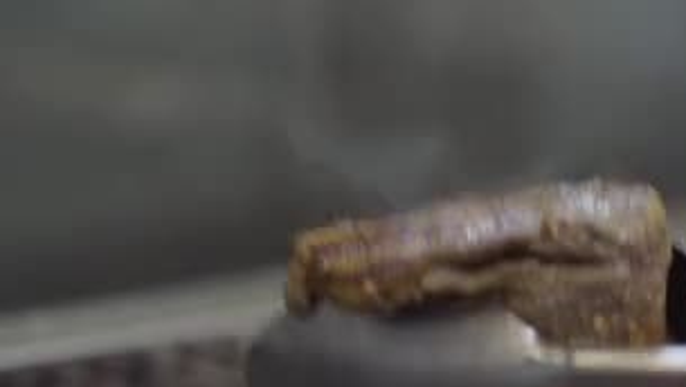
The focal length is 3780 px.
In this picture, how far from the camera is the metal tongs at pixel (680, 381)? 79.8cm
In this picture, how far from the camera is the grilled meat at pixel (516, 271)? 88.4cm
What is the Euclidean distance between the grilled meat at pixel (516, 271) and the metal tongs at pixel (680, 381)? 9.7cm
